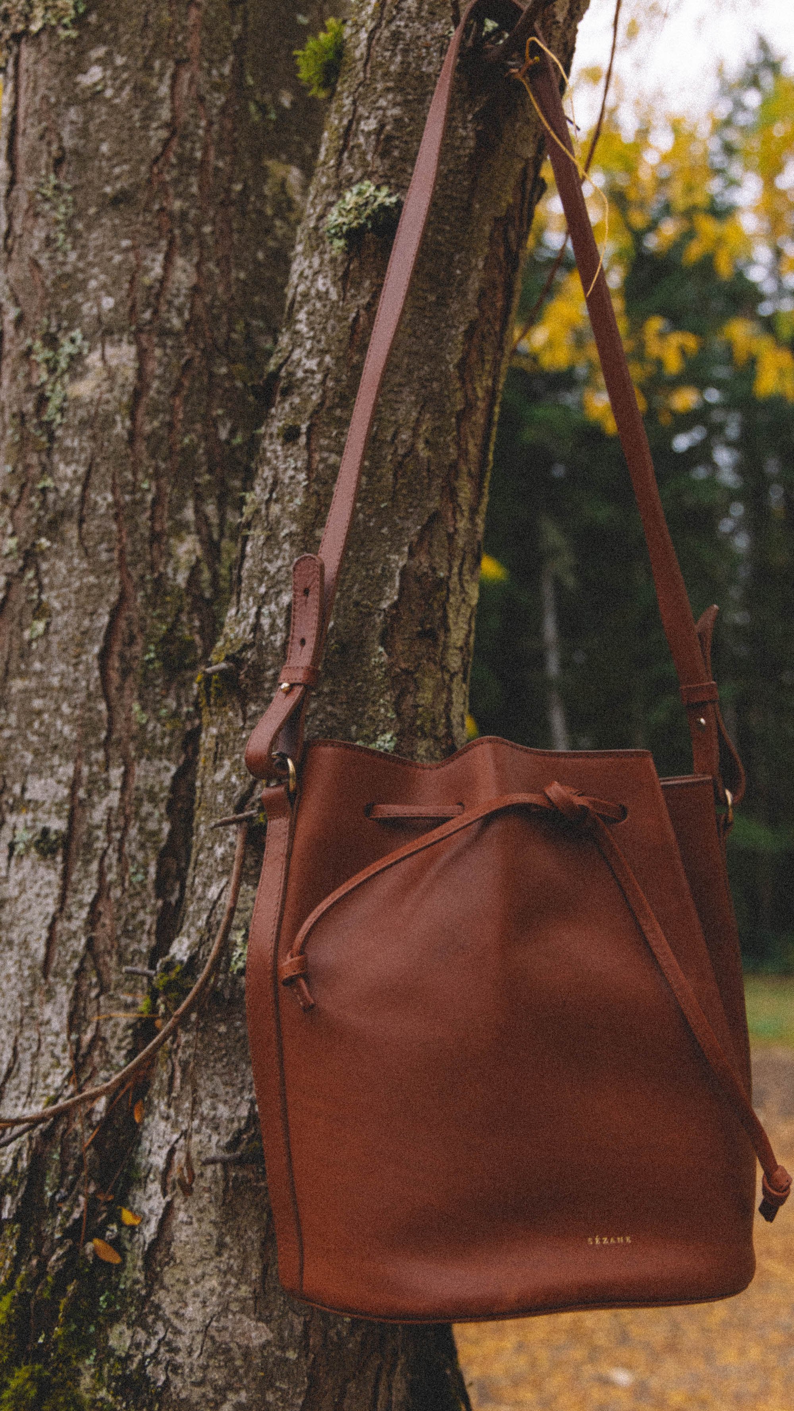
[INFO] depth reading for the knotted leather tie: 59.1 centimetres
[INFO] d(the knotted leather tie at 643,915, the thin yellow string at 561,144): 42.2 centimetres
